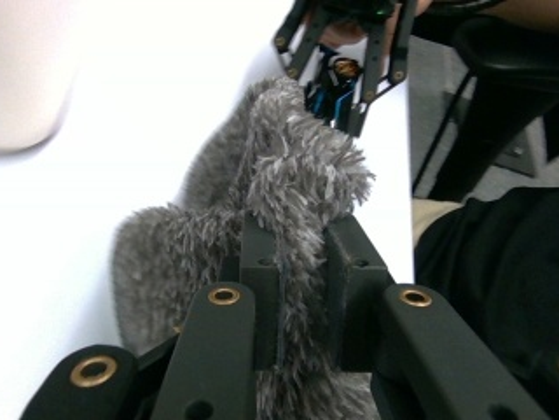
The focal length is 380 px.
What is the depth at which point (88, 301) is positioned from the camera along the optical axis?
0.700 ft

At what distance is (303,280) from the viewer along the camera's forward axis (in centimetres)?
9.3

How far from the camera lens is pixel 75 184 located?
0.823ft

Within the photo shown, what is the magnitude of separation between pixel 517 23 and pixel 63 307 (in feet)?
1.686

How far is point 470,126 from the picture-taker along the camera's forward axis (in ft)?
1.672

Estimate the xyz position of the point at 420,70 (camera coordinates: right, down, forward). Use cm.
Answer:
(57.1, -56.6, 156.5)

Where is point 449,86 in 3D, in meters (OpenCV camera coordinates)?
(0.682, -0.495, 1.549)

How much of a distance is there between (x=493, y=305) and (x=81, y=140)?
0.349 m

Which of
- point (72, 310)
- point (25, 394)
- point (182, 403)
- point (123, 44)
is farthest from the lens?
point (123, 44)

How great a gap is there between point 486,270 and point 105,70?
0.375 metres

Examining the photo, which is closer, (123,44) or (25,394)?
(25,394)

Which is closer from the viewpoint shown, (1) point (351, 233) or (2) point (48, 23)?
(1) point (351, 233)

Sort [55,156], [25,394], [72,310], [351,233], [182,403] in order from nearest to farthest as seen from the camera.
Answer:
[182,403] → [351,233] → [25,394] → [72,310] → [55,156]

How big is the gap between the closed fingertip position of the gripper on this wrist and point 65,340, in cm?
16.2

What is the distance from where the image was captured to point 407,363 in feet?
0.202

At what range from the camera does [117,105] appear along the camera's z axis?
0.292 m

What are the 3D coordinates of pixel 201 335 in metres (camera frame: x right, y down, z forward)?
(-0.013, 0.020, 0.060)

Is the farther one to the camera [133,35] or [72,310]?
[133,35]

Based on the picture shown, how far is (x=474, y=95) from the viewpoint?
0.486m

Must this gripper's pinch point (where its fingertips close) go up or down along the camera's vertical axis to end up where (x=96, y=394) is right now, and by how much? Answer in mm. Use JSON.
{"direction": "down", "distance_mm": 18}

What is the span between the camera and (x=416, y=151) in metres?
1.313

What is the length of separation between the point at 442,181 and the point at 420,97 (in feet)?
3.279

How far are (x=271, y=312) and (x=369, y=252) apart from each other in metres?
0.025

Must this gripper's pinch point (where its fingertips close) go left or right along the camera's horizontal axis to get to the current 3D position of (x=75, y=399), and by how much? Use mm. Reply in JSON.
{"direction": "left", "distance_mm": 31}

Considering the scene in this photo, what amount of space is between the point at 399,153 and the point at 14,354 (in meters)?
0.309

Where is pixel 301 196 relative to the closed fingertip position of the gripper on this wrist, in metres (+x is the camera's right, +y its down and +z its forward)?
(0.001, -0.011, -0.012)

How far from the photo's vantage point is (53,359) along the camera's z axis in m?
0.194
